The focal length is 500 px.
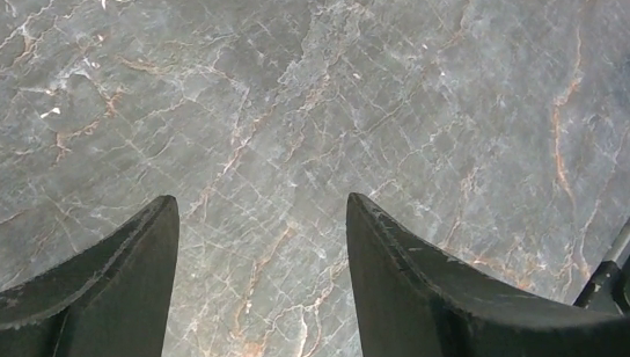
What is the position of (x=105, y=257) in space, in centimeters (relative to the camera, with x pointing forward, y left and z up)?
(9.4, 4.0, -1.5)

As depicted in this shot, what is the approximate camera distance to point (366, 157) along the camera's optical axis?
0.319 meters

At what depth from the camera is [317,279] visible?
282mm

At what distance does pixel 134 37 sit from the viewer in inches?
10.04

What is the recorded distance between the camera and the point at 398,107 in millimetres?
344

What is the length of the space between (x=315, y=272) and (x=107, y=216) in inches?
4.56

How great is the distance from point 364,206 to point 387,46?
0.241 meters

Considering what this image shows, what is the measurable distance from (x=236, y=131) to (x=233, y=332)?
0.105m

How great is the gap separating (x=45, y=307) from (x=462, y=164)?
1.070ft

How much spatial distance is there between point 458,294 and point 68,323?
0.056m

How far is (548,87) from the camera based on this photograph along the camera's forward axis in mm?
440

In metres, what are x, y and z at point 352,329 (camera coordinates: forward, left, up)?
(0.287, -0.020, -0.083)

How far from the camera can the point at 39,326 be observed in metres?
0.058

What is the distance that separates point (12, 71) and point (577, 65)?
0.460m

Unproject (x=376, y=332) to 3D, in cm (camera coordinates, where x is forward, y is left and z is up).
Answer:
(11.2, -1.3, -3.3)

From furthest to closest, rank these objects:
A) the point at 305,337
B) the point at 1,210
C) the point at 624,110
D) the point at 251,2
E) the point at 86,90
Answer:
the point at 624,110 → the point at 251,2 → the point at 305,337 → the point at 86,90 → the point at 1,210

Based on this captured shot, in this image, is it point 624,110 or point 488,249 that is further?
point 624,110

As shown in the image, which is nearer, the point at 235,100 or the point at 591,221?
the point at 235,100

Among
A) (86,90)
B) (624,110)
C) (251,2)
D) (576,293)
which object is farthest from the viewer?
(624,110)

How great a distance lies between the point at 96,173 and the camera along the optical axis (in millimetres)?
231

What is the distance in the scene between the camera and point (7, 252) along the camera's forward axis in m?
0.205

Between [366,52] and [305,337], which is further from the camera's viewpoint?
[366,52]

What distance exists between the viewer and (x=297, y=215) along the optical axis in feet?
0.931
